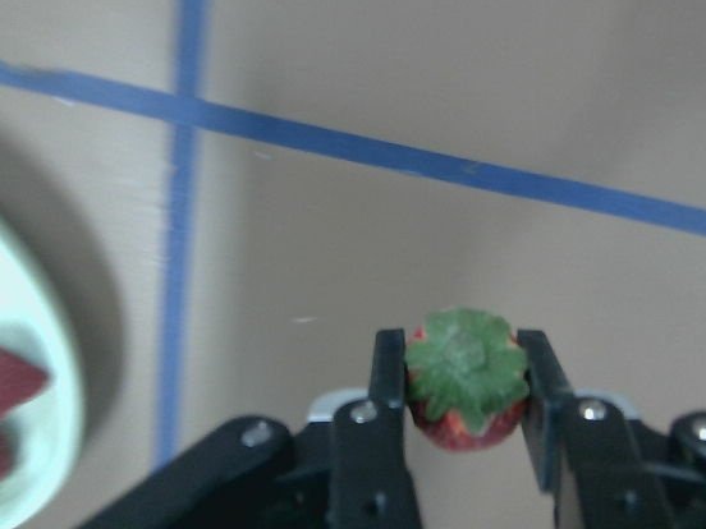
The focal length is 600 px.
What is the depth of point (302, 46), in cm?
19.1
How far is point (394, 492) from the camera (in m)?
0.083
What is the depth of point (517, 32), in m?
0.191
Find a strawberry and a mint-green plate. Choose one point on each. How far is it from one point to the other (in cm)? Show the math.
Strawberry: pixel (467, 387), depth ≈ 12.9 cm
Mint-green plate: pixel (44, 427), depth ≈ 24.1 cm
Offset in the image plane ≈ 16.9 cm
Depth offset = 24.1 - 12.9 = 11.2 cm
Distance = sqrt(offset in the image plane^2 + depth offset^2) = sqrt(16.9^2 + 11.2^2) = 20.3 cm
